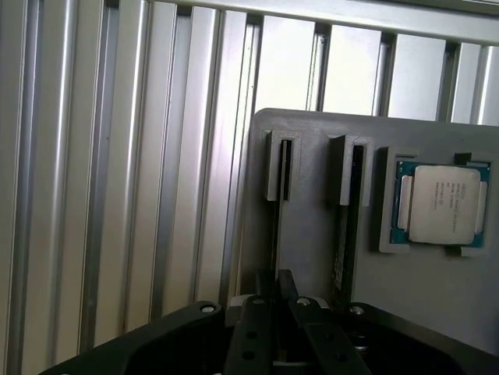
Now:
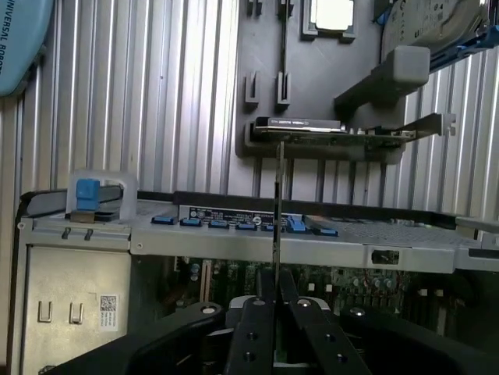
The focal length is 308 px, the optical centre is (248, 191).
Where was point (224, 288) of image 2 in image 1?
out of view
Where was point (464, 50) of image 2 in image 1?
out of view
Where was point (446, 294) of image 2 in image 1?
out of view
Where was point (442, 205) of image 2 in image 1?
out of view
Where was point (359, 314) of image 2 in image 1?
on the gripper
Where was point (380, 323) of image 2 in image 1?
on the gripper
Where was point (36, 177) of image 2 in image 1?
out of view
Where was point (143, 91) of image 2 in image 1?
[44, 349]
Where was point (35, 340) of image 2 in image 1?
out of view
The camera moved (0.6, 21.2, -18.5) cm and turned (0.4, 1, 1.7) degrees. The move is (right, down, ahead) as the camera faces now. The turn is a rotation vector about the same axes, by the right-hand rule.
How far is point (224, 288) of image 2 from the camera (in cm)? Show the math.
Match in image 1: out of view, so can't triangulate
Estimated depth ≈ 35.9 cm
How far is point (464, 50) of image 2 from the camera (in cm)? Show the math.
Match in image 1: out of view, so can't triangulate
Estimated depth ≈ 24.2 cm
